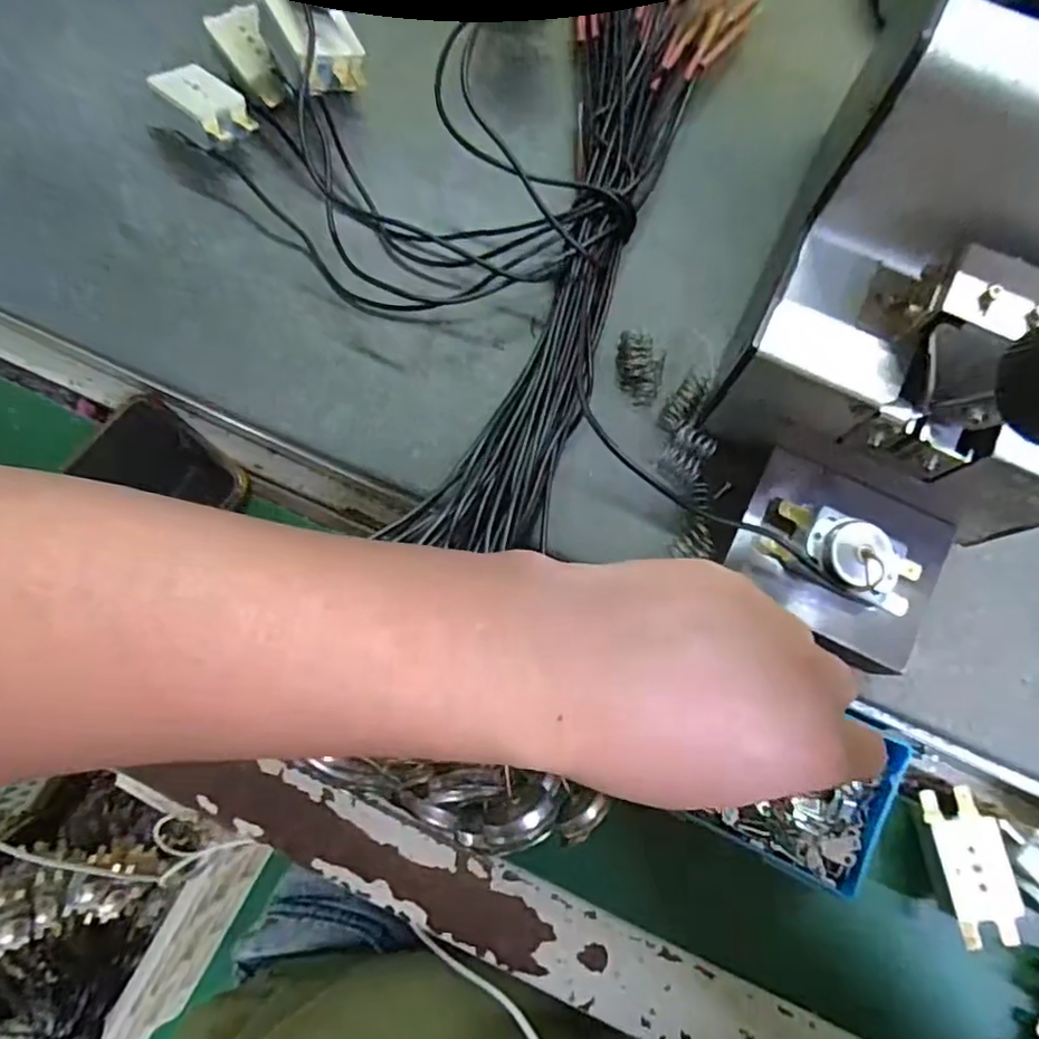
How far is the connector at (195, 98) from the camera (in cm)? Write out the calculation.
Opposite edges: (171, 69), (250, 133)
True size ≈ 4.8 cm
Size in the image = √((250 − 171)² + (133 − 69)²) = 102 px
Focal length ≈ 670 px
Depth = focal length × true size / size in the image = 670 × 4.8 / 102 = 31.5 cm
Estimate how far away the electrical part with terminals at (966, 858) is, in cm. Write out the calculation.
Opposite edges: (955, 786), (1008, 947)
True size ≈ 7.1 cm
Size in the image = √((1008 − 955)² + (947 − 786)²) = 169 px
Depth = focal length × true size / size in the image = 670 × 7.1 / 169 = 28.1 cm
